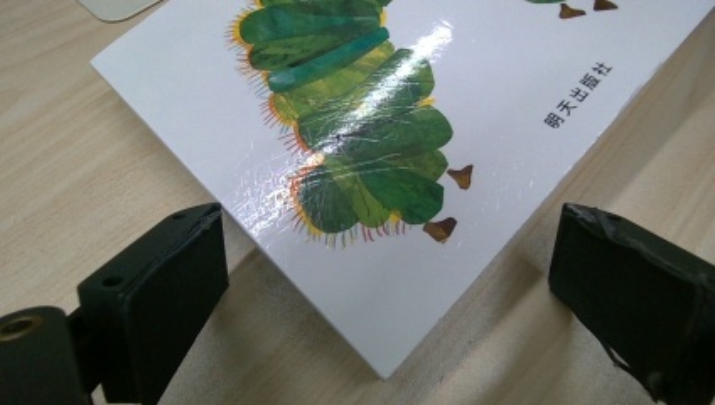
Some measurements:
Looking at this photo, what's the depth of the surface at (215,58), in cm? Approx. 10.3 cm
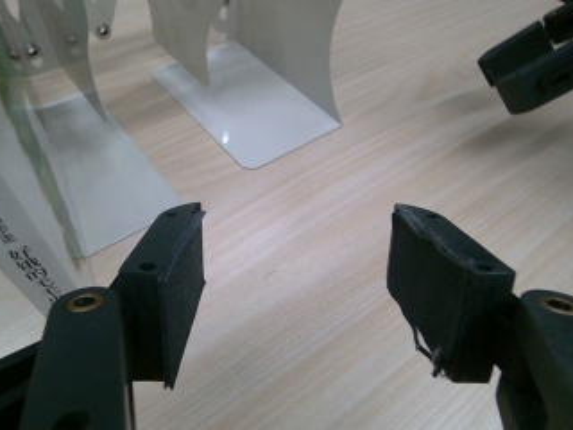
Looking at this photo, what's the depth of the surface at (380,334), in cm? Approx. 19.2 cm
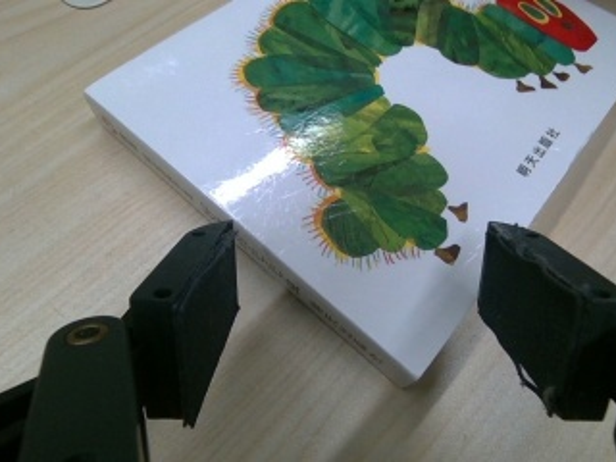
Looking at this photo, what's the depth of the surface at (368,27), in cm? Approx. 15.2 cm
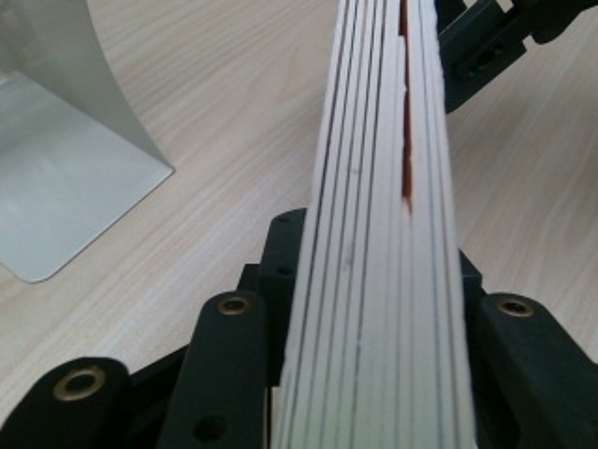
Looking at this photo, what's the depth of the surface at (120,270), in cm? Approx. 18.5 cm
